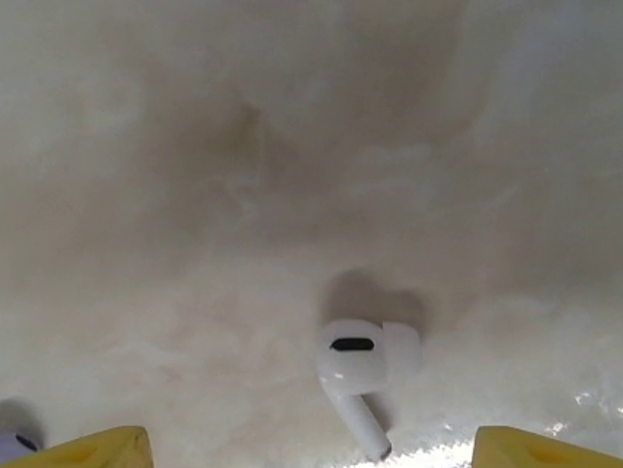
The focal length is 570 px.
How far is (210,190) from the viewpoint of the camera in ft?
0.406

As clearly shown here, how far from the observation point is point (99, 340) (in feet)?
0.441

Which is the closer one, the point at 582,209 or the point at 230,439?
the point at 582,209

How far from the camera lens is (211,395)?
0.436ft

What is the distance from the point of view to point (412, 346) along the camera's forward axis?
118 millimetres

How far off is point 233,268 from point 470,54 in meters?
0.066

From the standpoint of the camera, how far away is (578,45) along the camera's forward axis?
4.27 inches

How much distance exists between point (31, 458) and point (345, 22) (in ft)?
0.305

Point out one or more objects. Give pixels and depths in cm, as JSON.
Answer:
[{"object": "white earbud", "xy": [360, 366], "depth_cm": 11.2}]

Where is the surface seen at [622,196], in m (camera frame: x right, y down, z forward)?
(0.061, -0.007, 0.112)

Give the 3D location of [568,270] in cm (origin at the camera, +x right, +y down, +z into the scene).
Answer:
(5.2, 0.7, 11.6)

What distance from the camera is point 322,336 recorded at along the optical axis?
0.384ft

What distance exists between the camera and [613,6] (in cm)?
10.6

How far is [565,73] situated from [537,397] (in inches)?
2.63

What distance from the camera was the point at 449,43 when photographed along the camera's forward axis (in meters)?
0.112

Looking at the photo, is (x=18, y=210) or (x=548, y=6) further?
(x=18, y=210)
